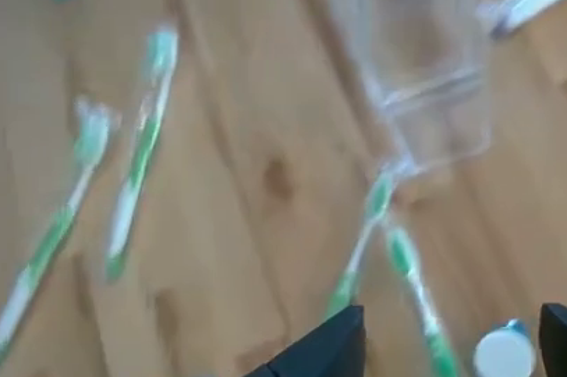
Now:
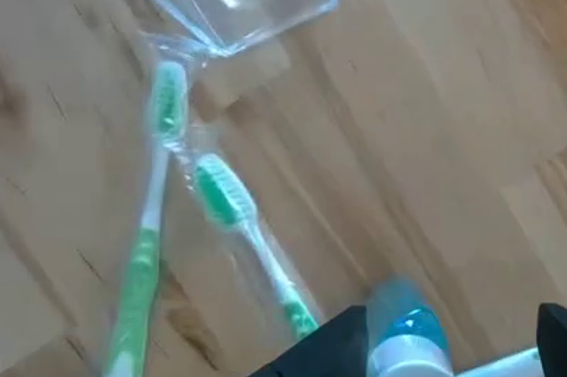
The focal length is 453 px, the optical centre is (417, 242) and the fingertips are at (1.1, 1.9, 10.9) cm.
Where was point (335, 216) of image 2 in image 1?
[469, 280]
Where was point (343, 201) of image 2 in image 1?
[477, 269]
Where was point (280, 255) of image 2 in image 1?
[430, 299]
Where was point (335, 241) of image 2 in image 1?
[468, 297]
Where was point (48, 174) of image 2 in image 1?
[297, 233]
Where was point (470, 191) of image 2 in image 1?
[565, 273]
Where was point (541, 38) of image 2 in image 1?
out of view
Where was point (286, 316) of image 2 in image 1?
[427, 342]
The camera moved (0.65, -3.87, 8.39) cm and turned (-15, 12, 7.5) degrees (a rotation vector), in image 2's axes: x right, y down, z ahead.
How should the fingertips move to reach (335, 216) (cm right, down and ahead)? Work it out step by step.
Match in image 1: (469, 280)
Lens distortion: small
With the camera's turn undone = (469, 280) rotated by (15, -12, -7.5) degrees = (370, 159)
Parallax in y = 159 - 216 = -57 px
Pixels from centre = 159 - 242 = -83 px
Depth = (focal length * move down - pixels from centre * move ahead) / parallax = (453 * (-3.87) - (-83) * 8.39) / (-57) = (-1753.11 - (-696.37)) / (-57) = -1056.74 / (-57) = 18.5 cm
Right of the camera = (x - centre x) * depth / focal length = (335 - 417) * 18.5 / 453 = -3.3 cm
Down from the camera = (y - centre y) * depth / focal length = (216 - 242) * 18.5 / 453 = -1.1 cm
Offset = (right, down, depth) - fingertips = (-3.3, -1.1, 18.5) - (1.1, 1.9, 10.9) = (-4.4, -3.0, 7.6) cm
Between the fingers? no
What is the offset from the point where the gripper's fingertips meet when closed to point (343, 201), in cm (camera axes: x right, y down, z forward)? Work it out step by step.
Match in image 1: (477, 269)
Lens distortion: small
With the camera's turn undone = (477, 269) rotated by (15, -12, -7.5) degrees = (377, 147)
Parallax in y = 147 - 201 = -54 px
Pixels from centre = 147 - 242 = -95 px
Depth = (focal length * move down - pixels from centre * move ahead) / parallax = (453 * (-3.87) - (-95) * 8.39) / (-54) = (-1753.11 - (-797.05)) / (-54) = -956.06 / (-54) = 17.7 cm
Right of the camera = (x - centre x) * depth / focal length = (343 - 417) * 17.7 / 453 = -2.9 cm
Down from the camera = (y - centre y) * depth / focal length = (201 - 242) * 17.7 / 453 = -1.6 cm
Offset = (right, down, depth) - fingertips = (-2.9, -1.6, 17.7) - (1.1, 1.9, 10.9) = (-4.0, -3.5, 6.8) cm
Between the fingers? no
